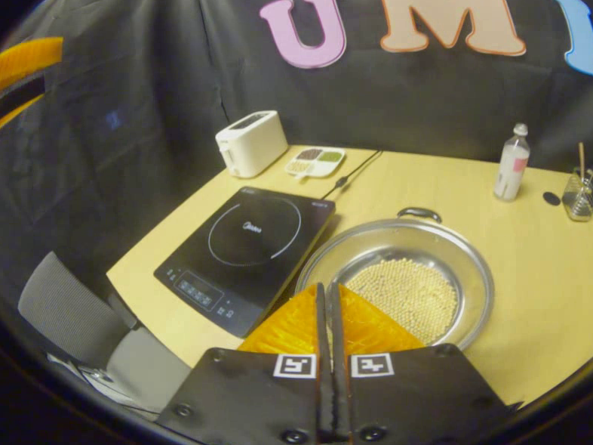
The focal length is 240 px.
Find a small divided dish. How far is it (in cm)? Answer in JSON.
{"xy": [313, 162], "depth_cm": 74.4}
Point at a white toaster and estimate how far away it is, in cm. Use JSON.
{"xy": [251, 143], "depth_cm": 67.5}
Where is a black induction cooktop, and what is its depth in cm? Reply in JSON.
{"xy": [251, 242], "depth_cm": 42.3}
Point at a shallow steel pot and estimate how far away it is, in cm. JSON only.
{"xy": [443, 264], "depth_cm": 35.2}
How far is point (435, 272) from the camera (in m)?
0.351
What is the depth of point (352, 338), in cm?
8.2
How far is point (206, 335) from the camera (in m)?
0.309
